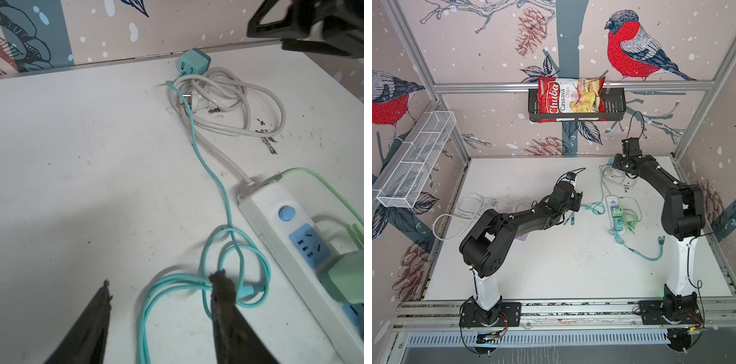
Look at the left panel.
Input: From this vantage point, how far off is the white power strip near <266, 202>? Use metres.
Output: 0.239m
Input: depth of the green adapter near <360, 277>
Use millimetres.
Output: 179mm
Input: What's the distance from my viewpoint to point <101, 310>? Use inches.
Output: 3.1in
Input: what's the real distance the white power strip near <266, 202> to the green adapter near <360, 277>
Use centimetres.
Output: 9.1cm
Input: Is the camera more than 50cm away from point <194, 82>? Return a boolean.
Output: False
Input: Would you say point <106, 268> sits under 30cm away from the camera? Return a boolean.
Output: True
